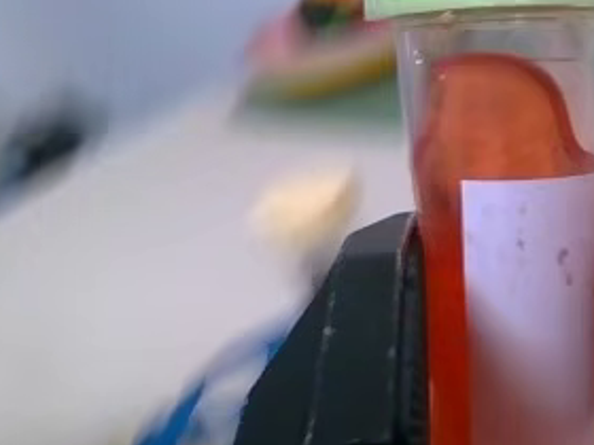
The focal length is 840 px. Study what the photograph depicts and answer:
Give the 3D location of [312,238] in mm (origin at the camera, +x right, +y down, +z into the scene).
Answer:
(6, 5, 282)

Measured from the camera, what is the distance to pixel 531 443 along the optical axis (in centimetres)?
9.6

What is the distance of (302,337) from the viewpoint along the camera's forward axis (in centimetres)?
7.5

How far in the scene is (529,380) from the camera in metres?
0.093

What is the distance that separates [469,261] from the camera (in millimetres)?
91

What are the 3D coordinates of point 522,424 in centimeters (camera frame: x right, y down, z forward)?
(2.6, 2.4, 9.5)

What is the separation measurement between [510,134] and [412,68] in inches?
0.52

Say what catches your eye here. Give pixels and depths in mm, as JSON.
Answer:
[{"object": "red test tube", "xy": [516, 278], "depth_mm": 90}]

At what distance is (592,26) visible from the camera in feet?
0.274

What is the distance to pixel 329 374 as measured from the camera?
7.0cm

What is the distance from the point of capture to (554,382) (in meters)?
0.093

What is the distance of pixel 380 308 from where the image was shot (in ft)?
0.258
